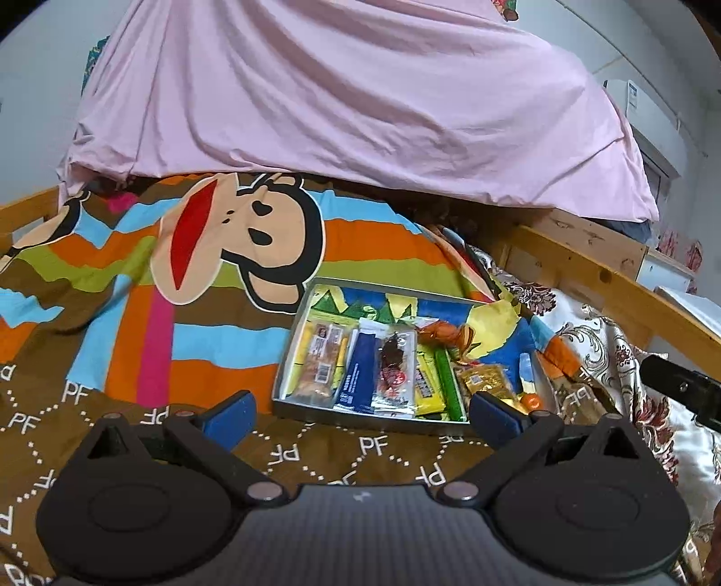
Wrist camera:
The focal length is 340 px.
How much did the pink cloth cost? The photo can't show what the pink cloth cost.
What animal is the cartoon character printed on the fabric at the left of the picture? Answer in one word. Monkey
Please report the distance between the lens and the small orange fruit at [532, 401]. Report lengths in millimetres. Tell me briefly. Its depth is about 373 millimeters.
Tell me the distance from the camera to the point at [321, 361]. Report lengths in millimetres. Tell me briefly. 391 millimeters from the camera.
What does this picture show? A black two-fingered gripper faces a shallow tray of colourful packets and other small items, set on a bright patterned blanket with a pink cloth hanging behind it.
